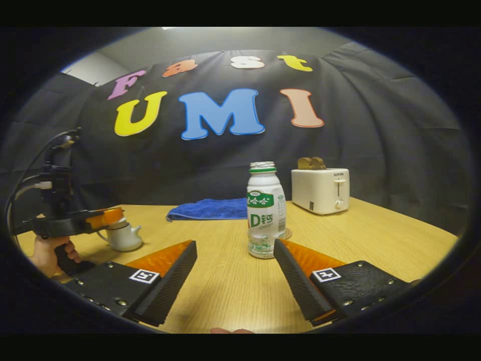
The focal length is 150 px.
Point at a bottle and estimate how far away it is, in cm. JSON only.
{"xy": [265, 193], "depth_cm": 20.5}
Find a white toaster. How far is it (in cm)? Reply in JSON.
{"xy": [318, 184], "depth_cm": 36.6}
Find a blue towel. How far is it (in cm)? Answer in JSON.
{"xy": [210, 208], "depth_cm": 48.3}
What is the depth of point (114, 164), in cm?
64.4
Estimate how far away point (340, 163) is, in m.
0.55
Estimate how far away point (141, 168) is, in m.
0.65
